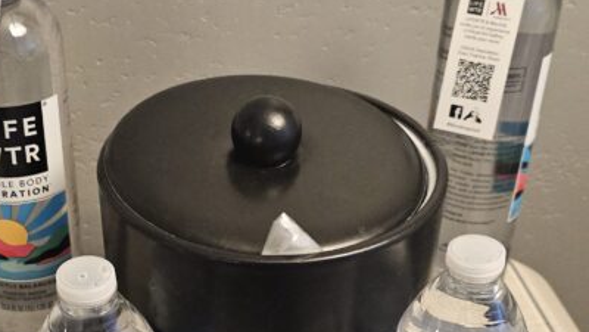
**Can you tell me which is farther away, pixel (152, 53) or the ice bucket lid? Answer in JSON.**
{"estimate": "pixel (152, 53)"}

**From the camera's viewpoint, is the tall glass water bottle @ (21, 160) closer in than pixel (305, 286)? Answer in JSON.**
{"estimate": false}

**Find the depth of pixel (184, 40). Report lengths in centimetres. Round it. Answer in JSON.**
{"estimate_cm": 96}

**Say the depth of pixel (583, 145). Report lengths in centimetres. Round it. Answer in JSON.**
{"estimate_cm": 107}

